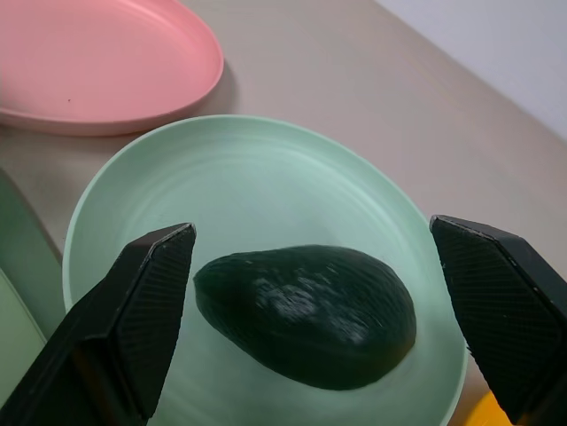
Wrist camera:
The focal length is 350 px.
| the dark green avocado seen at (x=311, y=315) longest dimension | 8.2 cm |
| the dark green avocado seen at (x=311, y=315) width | 5.0 cm |
